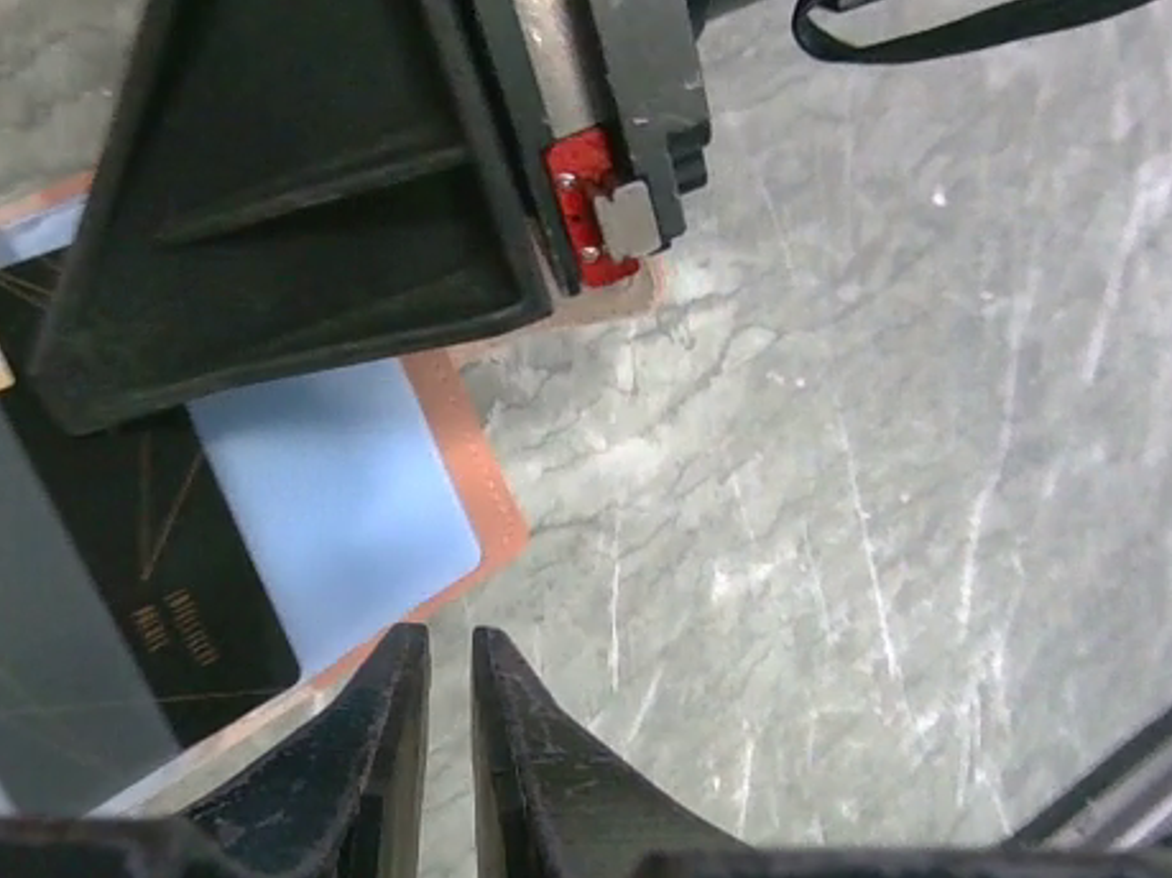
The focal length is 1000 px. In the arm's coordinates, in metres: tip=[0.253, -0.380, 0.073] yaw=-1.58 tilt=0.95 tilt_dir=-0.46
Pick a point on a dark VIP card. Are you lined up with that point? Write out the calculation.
Dark VIP card: pixel (70, 578)
Where the gripper would land, going straight down: (337, 615)
Error right in the picture ~ -0.049 m
Error up in the picture ~ 0.010 m
Picture right, in the arm's axes = (cos(yaw), sin(yaw)) = (cos(-1.58), sin(-1.58)) = (-0.009, -1.000)
Picture up, in the arm's axes = (-sin(yaw), cos(yaw)) = (1.000, -0.009)
Move = error right * picture right + error up * picture up = -0.049 * (-0.009, -1.000) + 0.010 * (1.000, -0.009) = (0.010, 0.049) m
Goal = tip + move = (0.253, -0.380) + (0.010, 0.049) = (0.263, -0.331) m
Distance to move = sqrt(0.010**2 + 0.049**2) = 0.050 m
Lined up (within 0.02 m)? 0.050 >= 0.02, so no
